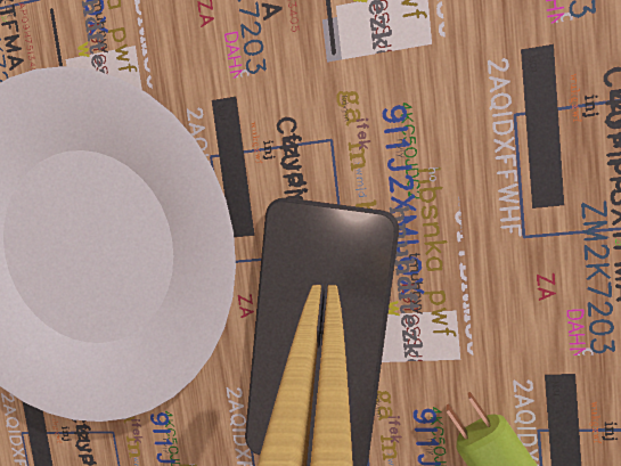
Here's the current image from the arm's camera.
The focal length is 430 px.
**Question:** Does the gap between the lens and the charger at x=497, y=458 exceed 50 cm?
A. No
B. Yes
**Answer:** A.

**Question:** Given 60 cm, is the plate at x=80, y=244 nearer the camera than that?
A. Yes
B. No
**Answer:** A.

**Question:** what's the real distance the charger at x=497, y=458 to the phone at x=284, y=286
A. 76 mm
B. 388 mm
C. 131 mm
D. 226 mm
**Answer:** C.

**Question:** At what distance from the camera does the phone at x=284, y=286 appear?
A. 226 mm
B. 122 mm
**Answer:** A.

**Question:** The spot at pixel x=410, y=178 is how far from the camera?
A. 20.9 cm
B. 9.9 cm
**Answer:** A.

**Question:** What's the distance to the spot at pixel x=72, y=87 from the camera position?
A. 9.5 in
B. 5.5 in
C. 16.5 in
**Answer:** A.

